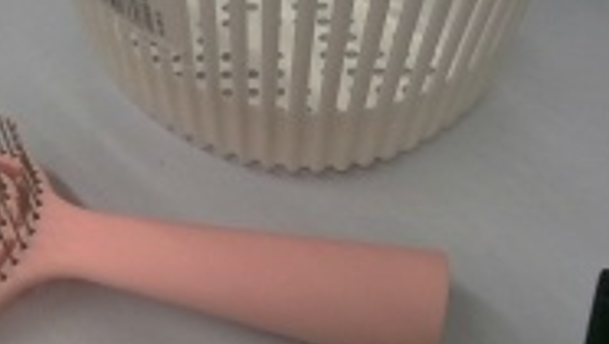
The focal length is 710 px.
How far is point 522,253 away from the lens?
21.1 centimetres

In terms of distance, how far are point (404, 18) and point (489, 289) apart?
0.257 ft

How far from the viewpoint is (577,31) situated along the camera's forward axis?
0.268m

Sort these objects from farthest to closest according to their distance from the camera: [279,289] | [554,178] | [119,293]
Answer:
[554,178] > [119,293] > [279,289]

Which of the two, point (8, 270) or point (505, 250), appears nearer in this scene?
point (8, 270)

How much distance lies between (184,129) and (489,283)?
0.322 feet

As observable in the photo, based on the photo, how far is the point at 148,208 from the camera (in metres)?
0.212

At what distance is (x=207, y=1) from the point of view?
0.558 ft

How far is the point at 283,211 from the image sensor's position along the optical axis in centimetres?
21.4

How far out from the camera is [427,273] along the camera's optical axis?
174 millimetres

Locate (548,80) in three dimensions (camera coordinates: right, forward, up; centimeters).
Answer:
(7.7, 25.3, 2.9)

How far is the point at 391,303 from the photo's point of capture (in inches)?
6.79

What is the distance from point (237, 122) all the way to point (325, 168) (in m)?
0.036

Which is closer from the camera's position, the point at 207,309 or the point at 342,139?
the point at 207,309

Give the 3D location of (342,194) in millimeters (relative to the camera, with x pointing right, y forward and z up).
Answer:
(10, 220, -7)

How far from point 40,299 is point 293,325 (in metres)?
0.073

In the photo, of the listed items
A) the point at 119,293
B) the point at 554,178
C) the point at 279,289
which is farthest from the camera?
the point at 554,178

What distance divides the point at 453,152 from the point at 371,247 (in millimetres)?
64

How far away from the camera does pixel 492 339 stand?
195 mm

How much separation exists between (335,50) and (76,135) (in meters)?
0.097

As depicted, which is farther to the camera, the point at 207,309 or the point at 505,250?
the point at 505,250

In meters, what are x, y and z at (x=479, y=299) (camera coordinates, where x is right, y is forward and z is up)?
(0.046, 0.201, -0.035)

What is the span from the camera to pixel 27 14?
26.2 cm
